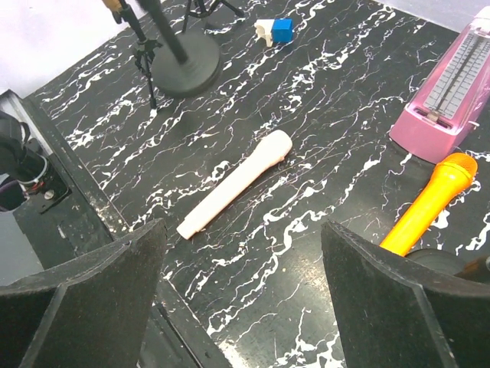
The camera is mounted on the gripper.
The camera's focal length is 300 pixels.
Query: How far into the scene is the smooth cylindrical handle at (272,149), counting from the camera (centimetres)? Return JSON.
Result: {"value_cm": 48.5}
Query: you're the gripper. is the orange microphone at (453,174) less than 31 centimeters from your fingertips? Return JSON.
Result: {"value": false}
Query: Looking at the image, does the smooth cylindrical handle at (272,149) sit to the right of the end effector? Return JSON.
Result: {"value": true}
